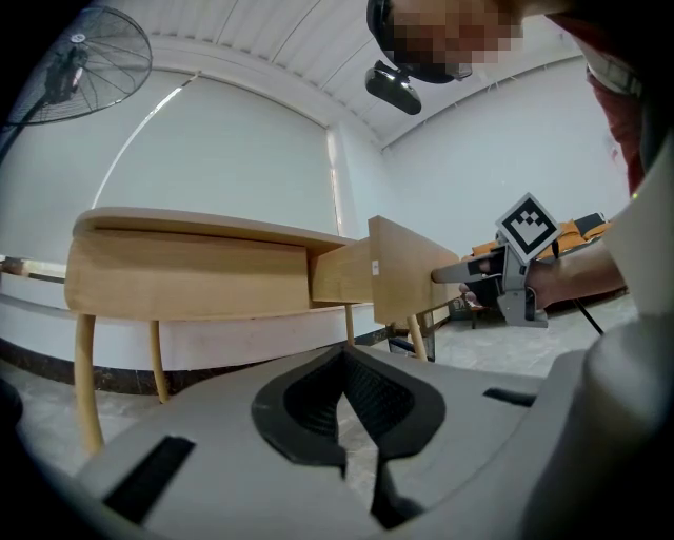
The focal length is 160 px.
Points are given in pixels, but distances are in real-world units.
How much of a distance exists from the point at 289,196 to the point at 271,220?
11.30 inches

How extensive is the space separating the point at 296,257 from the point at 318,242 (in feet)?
0.157

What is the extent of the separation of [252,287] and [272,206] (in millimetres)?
1027

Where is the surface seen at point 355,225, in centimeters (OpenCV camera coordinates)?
(12.8, -37.7, 133.2)

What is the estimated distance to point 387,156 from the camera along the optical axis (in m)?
2.358

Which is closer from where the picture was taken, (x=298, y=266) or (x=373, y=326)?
(x=298, y=266)

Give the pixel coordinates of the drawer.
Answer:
(400, 270)

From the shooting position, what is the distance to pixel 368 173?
5.665 feet

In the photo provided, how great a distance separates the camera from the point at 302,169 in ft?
4.360

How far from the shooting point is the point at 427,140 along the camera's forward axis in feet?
6.061

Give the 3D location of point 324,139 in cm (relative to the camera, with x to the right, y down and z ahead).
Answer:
(-20.0, -165.9, 170.5)

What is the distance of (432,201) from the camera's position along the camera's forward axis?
6.001 feet

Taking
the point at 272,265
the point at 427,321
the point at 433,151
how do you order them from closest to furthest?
the point at 272,265 < the point at 427,321 < the point at 433,151

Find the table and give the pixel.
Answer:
(190, 270)

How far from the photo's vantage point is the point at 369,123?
2.060 meters

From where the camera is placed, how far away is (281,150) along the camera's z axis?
1.205 meters

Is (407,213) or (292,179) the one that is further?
(407,213)

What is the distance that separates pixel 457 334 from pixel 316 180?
1762 millimetres

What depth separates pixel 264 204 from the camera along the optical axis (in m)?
1.008
